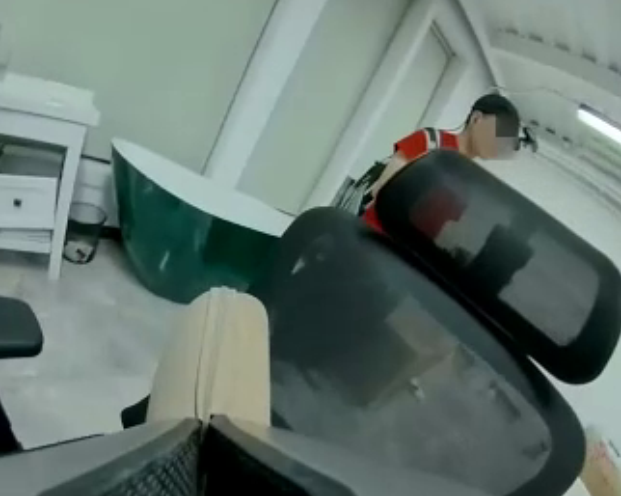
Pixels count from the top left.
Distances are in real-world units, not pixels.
The straight-line distance between the spot at pixel (436, 282) and the spot at pixel (108, 288) is 141.5 centimetres.
For the spot at pixel (76, 49) versus the spot at pixel (24, 219), closer to the camera is the spot at pixel (24, 219).
Measured point to point, the spot at pixel (168, 99) and the spot at pixel (76, 49) are 57.4 centimetres apart.
From the viewpoint, the spot at pixel (168, 99) is farther than the spot at pixel (436, 282) by approximately 104.9 centimetres.
Seen from the camera, the spot at pixel (114, 124) lies further off than the spot at pixel (444, 292) by about 92.6 centimetres.
